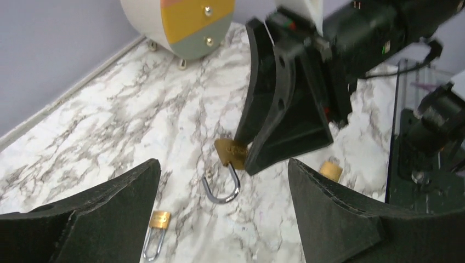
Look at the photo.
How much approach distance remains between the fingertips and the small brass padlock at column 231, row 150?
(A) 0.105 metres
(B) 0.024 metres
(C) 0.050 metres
C
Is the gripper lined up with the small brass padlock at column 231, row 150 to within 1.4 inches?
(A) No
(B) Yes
A
